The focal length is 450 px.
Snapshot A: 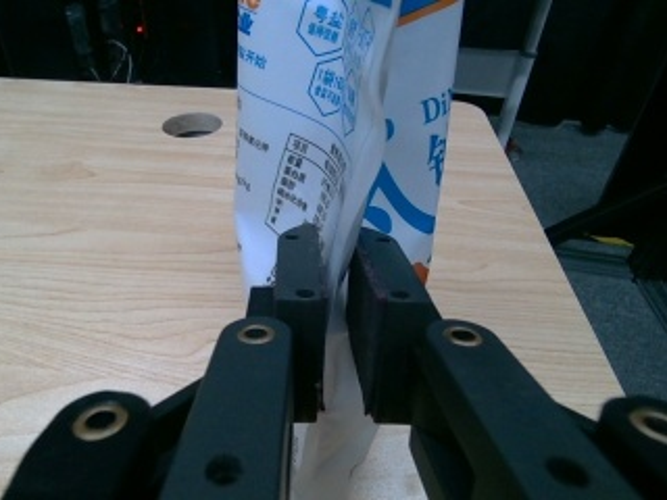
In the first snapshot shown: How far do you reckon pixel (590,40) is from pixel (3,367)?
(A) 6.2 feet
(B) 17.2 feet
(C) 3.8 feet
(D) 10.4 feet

A

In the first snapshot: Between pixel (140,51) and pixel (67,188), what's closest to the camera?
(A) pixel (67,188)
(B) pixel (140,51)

A

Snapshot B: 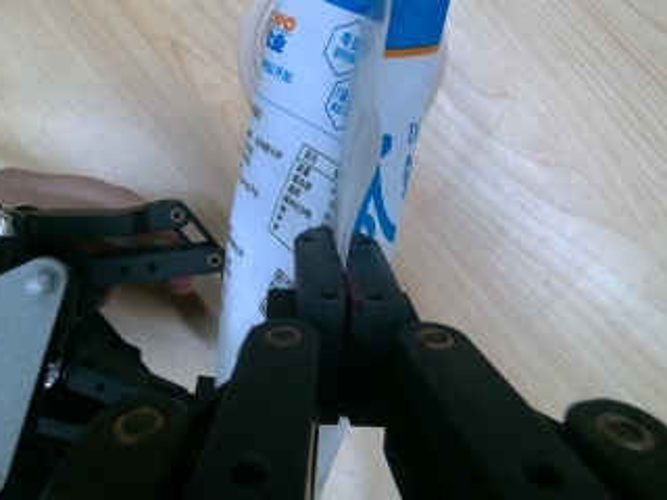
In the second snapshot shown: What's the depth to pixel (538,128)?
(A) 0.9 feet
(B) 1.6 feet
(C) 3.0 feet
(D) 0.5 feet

A

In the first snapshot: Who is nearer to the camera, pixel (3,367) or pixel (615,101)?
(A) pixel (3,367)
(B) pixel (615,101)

A

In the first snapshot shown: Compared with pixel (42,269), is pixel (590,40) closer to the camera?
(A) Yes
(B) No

B

